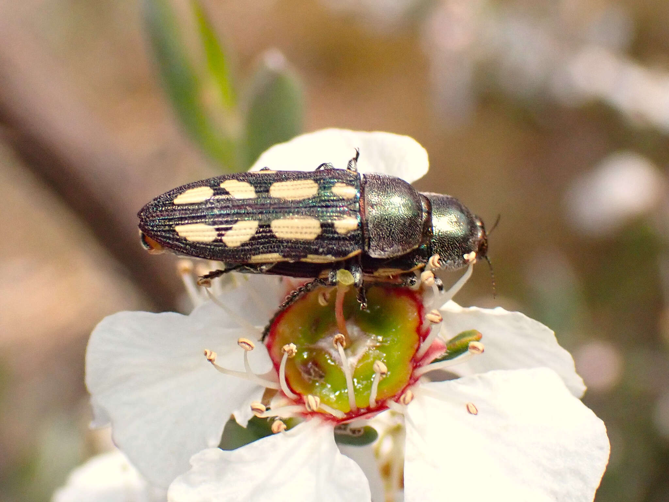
width across the jewel beetle at pixel (314, 224)	0.4 cm
the white petal at pixel (166, 385) camera range	3.1 cm
the jewel beetle at pixel (314, 224) length	1.2 cm
depth at the green floral disc at pixel (363, 349)	3.2 cm
